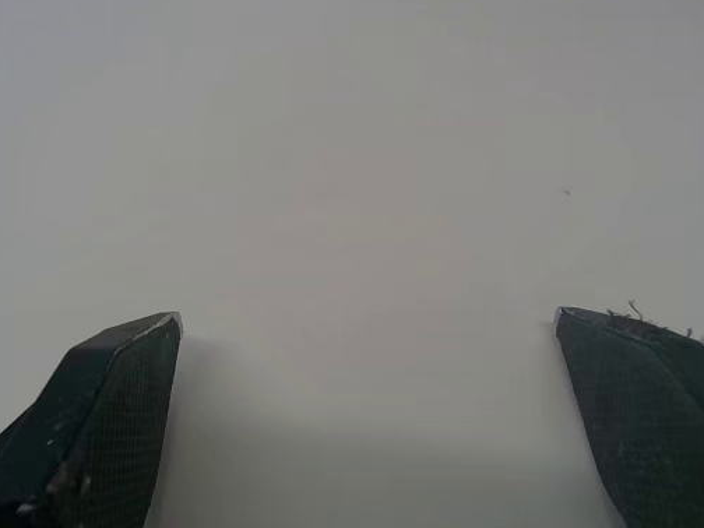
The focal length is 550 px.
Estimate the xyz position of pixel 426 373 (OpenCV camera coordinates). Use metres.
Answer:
(0.014, 0.021, 0.102)

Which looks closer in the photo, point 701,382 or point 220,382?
point 701,382

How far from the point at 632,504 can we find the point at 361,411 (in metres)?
0.04

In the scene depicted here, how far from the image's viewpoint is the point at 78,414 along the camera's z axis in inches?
2.41

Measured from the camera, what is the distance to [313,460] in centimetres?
9.1

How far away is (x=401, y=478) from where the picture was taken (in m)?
0.09

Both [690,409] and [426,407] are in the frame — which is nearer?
[690,409]

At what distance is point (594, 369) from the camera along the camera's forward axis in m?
0.09

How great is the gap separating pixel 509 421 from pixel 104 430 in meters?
0.07

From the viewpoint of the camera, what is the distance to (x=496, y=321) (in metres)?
0.11

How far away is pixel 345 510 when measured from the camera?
0.09 meters

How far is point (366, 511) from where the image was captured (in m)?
0.09

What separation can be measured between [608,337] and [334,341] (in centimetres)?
4.8

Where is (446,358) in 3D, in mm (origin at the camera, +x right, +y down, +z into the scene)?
(18, 18, 104)

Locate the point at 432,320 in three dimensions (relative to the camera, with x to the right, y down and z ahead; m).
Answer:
(0.016, 0.011, 0.110)

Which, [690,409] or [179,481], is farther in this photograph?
[179,481]

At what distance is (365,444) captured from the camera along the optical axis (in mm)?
93

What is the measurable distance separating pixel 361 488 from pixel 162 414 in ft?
0.11

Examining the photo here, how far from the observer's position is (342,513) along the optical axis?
3.35 inches

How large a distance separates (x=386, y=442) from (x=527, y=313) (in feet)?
0.13

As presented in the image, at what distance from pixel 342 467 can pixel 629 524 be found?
0.04m
